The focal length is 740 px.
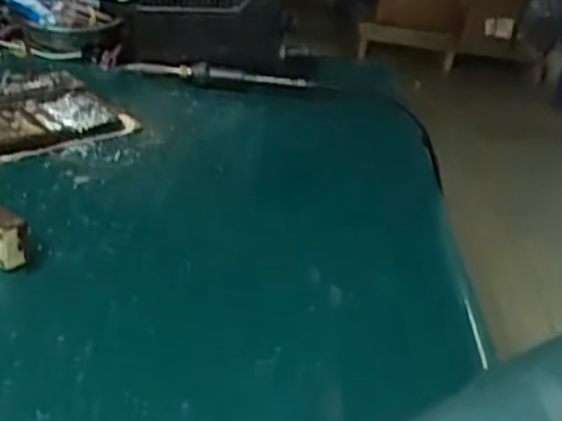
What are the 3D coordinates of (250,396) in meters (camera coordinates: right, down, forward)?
(-0.014, 0.088, 0.347)

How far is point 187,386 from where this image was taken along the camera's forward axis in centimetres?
34.8

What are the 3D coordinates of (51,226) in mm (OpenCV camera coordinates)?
(-147, 11, 466)

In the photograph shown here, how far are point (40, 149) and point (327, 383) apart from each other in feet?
1.036

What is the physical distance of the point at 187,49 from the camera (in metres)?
0.728

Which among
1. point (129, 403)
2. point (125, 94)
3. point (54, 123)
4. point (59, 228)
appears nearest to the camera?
point (129, 403)

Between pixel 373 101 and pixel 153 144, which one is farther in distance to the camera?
pixel 373 101

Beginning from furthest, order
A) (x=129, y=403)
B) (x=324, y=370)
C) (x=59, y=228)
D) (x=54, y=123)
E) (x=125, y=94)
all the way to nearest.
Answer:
(x=125, y=94)
(x=54, y=123)
(x=59, y=228)
(x=324, y=370)
(x=129, y=403)

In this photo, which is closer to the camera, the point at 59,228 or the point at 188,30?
the point at 59,228

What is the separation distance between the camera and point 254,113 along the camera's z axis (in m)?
0.702

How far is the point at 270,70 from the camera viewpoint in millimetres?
735

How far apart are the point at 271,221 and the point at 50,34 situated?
1.115 feet

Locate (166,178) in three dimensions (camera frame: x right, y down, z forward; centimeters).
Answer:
(-8.3, -2.4, 53.3)

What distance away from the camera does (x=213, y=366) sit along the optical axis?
1.203 feet

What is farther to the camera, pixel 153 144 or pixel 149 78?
pixel 149 78

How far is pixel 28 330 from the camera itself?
0.373 meters

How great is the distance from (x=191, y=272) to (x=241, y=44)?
345 millimetres

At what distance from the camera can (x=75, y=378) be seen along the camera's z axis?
34.6 cm

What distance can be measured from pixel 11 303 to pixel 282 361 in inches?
5.89

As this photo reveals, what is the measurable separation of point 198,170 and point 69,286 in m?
0.188

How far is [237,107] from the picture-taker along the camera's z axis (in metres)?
0.696

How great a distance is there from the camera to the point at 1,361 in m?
0.350

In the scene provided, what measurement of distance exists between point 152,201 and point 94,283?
99 mm
